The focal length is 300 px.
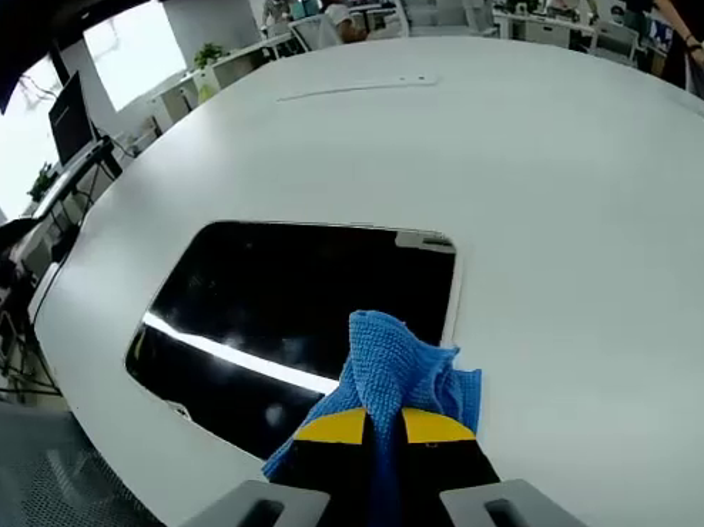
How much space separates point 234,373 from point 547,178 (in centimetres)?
27.6

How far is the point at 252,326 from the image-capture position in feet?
0.570

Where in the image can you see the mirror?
[278,315]

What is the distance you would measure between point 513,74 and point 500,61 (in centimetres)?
11.8

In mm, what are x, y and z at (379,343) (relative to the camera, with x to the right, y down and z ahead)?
(10, 29, 106)

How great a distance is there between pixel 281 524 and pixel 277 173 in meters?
0.303

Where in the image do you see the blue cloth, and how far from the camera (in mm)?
(396, 372), 101 mm

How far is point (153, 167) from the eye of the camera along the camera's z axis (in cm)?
49.6

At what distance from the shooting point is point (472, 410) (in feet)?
0.355

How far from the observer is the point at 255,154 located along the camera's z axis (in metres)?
0.351

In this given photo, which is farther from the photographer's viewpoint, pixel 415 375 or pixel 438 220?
pixel 438 220

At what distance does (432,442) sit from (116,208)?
0.600 metres

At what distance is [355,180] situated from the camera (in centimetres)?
25.5

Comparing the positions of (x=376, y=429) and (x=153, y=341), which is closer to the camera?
(x=376, y=429)

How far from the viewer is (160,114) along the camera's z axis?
3.613 m

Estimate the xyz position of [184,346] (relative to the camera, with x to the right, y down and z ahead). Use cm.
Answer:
(-11.5, 5.6, 17.6)

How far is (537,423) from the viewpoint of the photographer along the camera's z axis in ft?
0.342

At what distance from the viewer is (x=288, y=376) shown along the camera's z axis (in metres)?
0.147

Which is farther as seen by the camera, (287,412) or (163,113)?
(163,113)
